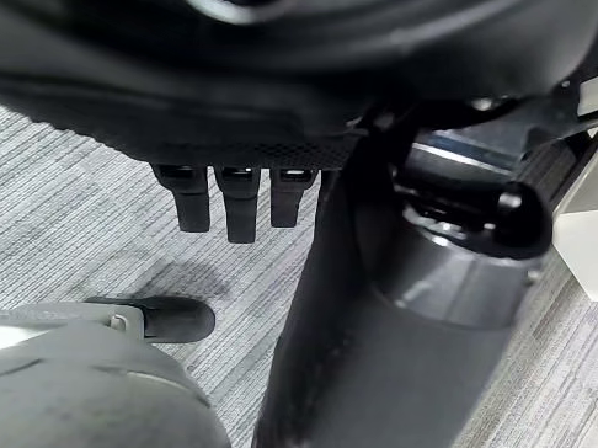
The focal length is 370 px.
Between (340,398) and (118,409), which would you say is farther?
(118,409)

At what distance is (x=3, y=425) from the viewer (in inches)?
3.47

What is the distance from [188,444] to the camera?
114 mm

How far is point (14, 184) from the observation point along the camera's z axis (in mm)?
521

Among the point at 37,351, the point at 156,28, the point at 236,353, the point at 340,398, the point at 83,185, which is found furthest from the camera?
the point at 236,353

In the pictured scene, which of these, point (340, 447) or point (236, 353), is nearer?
point (340, 447)

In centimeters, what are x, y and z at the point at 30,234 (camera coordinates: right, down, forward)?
(-38.4, 1.5, 52.4)

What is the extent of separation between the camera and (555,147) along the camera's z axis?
926 mm

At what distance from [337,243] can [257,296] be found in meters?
0.603

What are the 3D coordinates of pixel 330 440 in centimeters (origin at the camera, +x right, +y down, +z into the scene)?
(0.6, 4.3, 7.5)

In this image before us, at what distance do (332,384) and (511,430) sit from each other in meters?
0.985

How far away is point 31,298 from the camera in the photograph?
0.519m

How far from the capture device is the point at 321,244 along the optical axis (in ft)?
0.227

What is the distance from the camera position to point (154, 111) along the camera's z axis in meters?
0.060

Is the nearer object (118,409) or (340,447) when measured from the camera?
(340,447)

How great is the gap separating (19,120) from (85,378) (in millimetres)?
559

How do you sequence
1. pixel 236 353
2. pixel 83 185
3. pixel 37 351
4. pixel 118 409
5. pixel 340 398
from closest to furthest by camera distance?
1. pixel 340 398
2. pixel 118 409
3. pixel 37 351
4. pixel 83 185
5. pixel 236 353

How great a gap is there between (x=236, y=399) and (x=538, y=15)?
675 mm

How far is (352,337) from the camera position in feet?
0.207

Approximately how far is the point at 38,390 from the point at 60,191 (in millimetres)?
521

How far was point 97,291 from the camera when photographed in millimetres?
551

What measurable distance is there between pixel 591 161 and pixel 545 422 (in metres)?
0.596

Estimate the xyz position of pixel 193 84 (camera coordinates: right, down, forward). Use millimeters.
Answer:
(-15, -20, 55)
